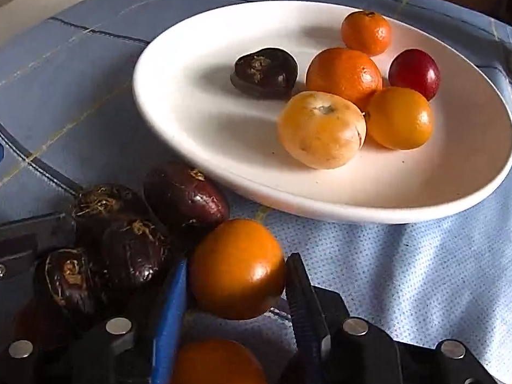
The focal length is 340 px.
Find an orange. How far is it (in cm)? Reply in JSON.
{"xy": [236, 268], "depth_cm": 11.0}
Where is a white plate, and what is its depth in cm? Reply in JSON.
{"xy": [181, 114], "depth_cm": 19.4}
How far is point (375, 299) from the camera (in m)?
0.132
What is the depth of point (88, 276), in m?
0.102
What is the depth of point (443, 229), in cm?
15.4
